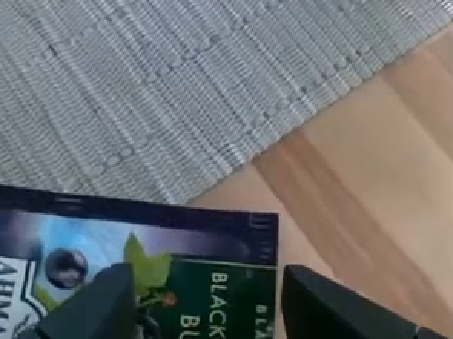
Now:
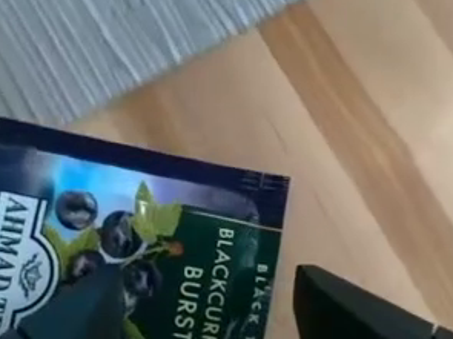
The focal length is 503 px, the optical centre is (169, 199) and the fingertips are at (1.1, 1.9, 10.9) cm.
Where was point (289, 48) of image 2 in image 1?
[288, 182]
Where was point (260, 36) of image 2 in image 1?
[256, 171]
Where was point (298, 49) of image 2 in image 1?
[298, 183]
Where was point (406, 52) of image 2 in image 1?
[408, 169]
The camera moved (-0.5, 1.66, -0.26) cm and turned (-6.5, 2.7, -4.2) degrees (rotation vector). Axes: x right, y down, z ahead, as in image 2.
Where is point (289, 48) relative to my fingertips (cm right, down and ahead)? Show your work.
Same point in image 1: (288, 182)
Lens distortion: small
Without the rotation = (288, 182) rotated by (6.5, -2.7, 4.2) degrees = (267, 133)
Shift in y = 133 - 48 = 85 px
Pixels from centre = 133 - 199 = -66 px
Depth = (focal length * move down - pixels from centre * move ahead) / shift = (503 * 1.66 - (-66) * (-0.26)) / 85 = (834.98 - 17.16) / 85 = 817.82 / 85 = 9.6 cm
Right of the camera = (x - centre x) * depth / focal length = (289 - 169) * 9.6 / 503 = 2.3 cm
Down from the camera = (y - centre y) * depth / focal length = (48 - 199) * 9.6 / 503 = -2.9 cm
Offset = (right, down, depth) - fingertips = (2.3, -2.9, 9.6) - (1.1, 1.9, 10.9) = (1.2, -4.8, -1.3) cm
Between the fingers? no
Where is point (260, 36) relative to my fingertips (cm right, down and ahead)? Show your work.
Same point in image 1: (256, 171)
Lens distortion: small
Without the rotation = (256, 171) rotated by (6.5, -2.7, 4.2) degrees = (237, 119)
Shift in y = 119 - 36 = 83 px
Pixels from centre = 119 - 199 = -80 px
Depth = (focal length * move down - pixels from centre * move ahead) / shift = (503 * 1.66 - (-80) * (-0.26)) / 83 = (834.98 - 20.8) / 83 = 814.18 / 83 = 9.8 cm
Right of the camera = (x - centre x) * depth / focal length = (260 - 169) * 9.8 / 503 = 1.8 cm
Down from the camera = (y - centre y) * depth / focal length = (36 - 199) * 9.8 / 503 = -3.2 cm
Offset = (right, down, depth) - fingertips = (1.8, -3.2, 9.8) - (1.1, 1.9, 10.9) = (0.7, -5.1, -1.1) cm
Between the fingers? no
